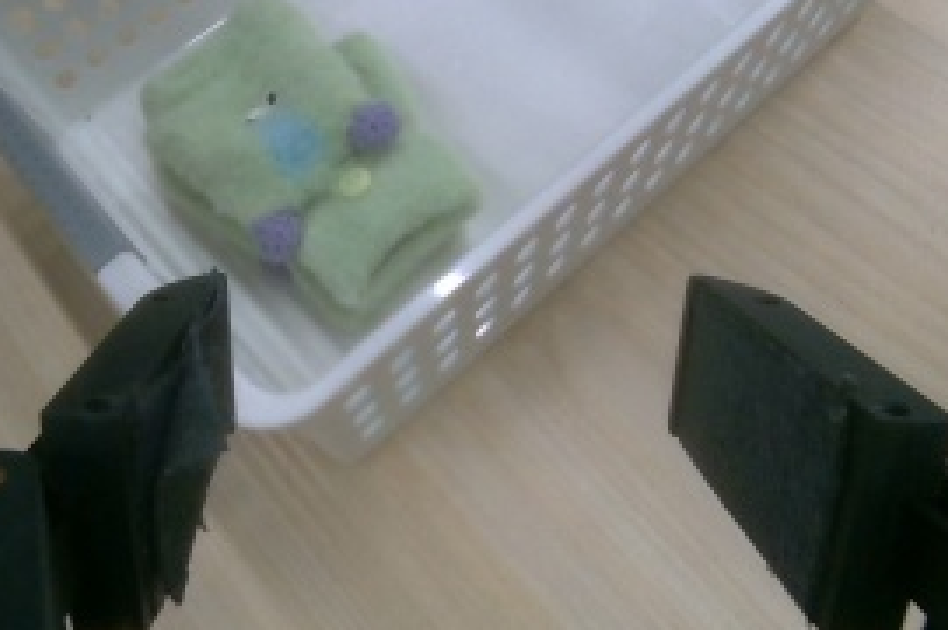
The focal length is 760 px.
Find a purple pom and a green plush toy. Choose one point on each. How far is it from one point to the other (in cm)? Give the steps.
Purple pom: pixel (376, 124), depth ≈ 23.5 cm
Green plush toy: pixel (299, 159), depth ≈ 23.5 cm
Offset in the image plane ≈ 2.6 cm
Depth offset = 23.5 - 23.5 = 0.0 cm
Straight-line distance = √(offset in the image plane² + depth offset²) = √(2.6² + 0.0²) = 2.6 cm
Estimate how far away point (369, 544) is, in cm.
22.8
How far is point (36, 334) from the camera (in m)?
0.28
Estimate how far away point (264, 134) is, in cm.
24.1
